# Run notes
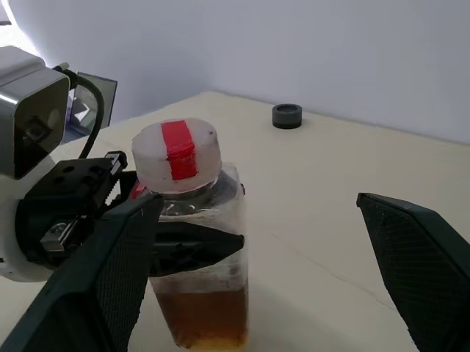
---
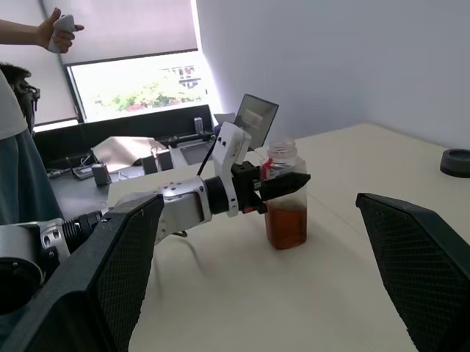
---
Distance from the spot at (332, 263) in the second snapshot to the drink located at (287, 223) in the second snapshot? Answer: 0.078 metres.
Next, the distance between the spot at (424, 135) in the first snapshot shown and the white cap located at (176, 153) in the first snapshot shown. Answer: 0.558 metres.
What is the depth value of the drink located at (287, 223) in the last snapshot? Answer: 0.409 metres.
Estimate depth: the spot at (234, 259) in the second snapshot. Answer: 0.411 metres.
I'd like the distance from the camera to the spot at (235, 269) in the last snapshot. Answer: 0.395 metres.
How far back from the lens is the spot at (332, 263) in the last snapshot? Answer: 0.385 metres.
